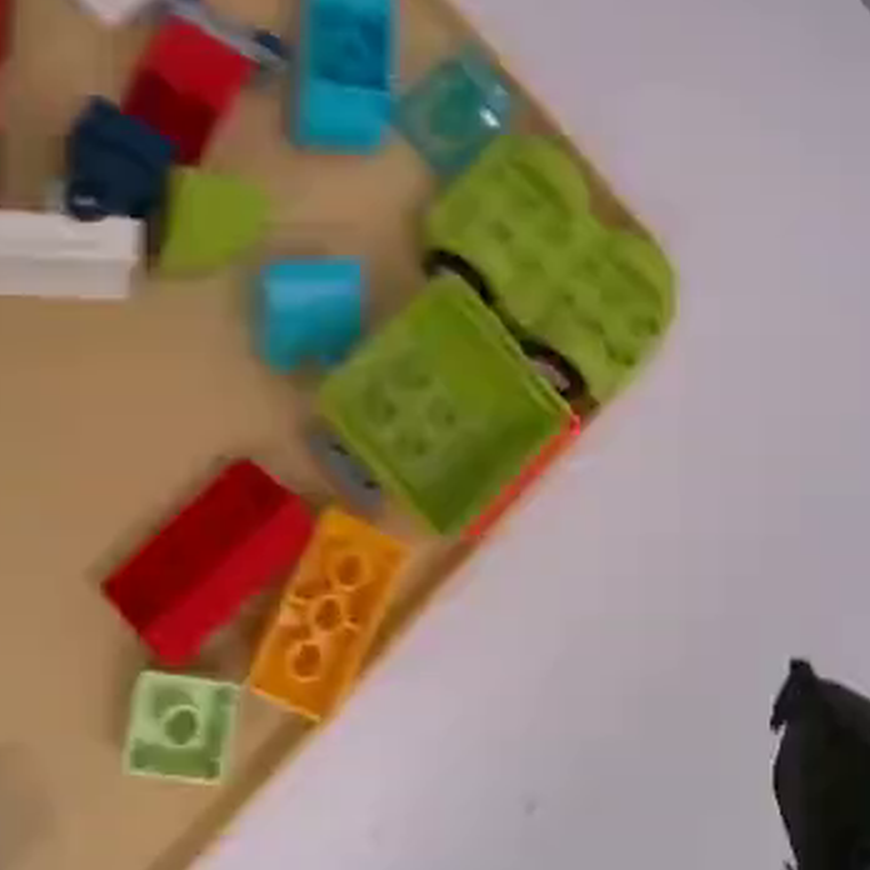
* **end effector approach distance the orange brick (cm):** 18.6
* **sideways offset of the orange brick from fingertips (cm; count right as positive):** +0.8
